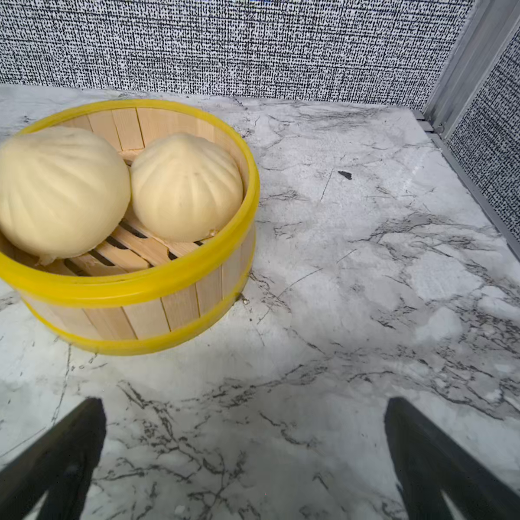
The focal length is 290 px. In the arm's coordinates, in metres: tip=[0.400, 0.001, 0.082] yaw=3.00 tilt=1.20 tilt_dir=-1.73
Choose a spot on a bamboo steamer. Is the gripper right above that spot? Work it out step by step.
Bamboo steamer: at (134, 297)
Going straight down, the gripper lands at: (238, 460)
Error right in the image ≈ -0.052 m
Error up in the image ≈ 0.049 m
Image right, in the arm's axes = (cos(yaw), sin(yaw)) = (cos(3.00), sin(3.00)) = (-0.990, 0.141)
Image up, in the arm's axes = (-sin(yaw), cos(yaw)) = (-0.141, -0.990)
Move = error right × image right + error up × image up = -0.052 × (-0.990, 0.141) + 0.049 × (-0.141, -0.990) = (0.045, -0.056) m
New position = tip + move = (0.400, 0.001) + (0.045, -0.056) = (0.445, -0.055) m
Distance to move = √(0.045² + (-0.056)²) = 0.072 m
Lined up (within 0.02 m)? 0.072 ≥ 0.02, so no
